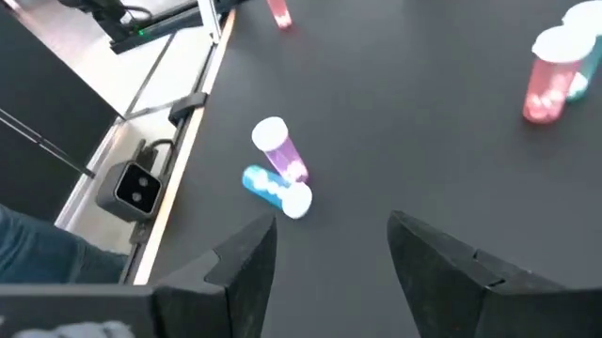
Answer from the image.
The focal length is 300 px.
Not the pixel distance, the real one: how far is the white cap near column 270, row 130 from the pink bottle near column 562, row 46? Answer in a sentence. The real-world distance between the white cap near column 270, row 130 and the pink bottle near column 562, row 46 is approximately 18.8 centimetres.
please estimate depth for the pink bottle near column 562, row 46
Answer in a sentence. The camera is separated from the pink bottle near column 562, row 46 by 17.5 centimetres.
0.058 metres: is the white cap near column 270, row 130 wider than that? no
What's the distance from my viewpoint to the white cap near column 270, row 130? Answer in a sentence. From the viewpoint of this photo, the white cap near column 270, row 130 is 22.6 centimetres away.
